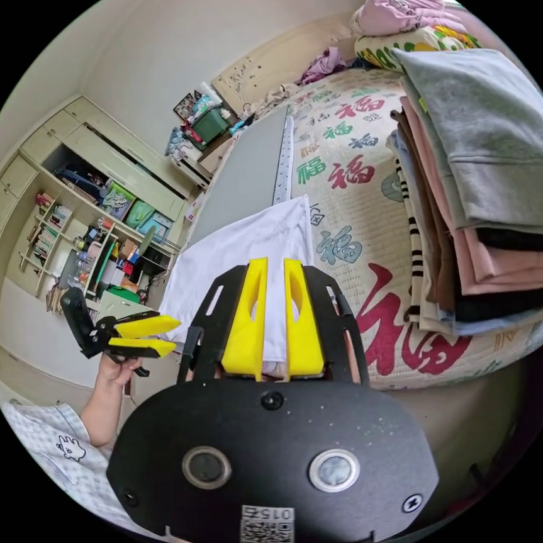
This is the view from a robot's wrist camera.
the surface at (167, 185) camera range = 278 cm
more distant of the surface at (297, 177) / the surface at (190, 145) = the surface at (190, 145)
proximity winner the surface at (187, 168) vs the surface at (169, 237) = the surface at (187, 168)
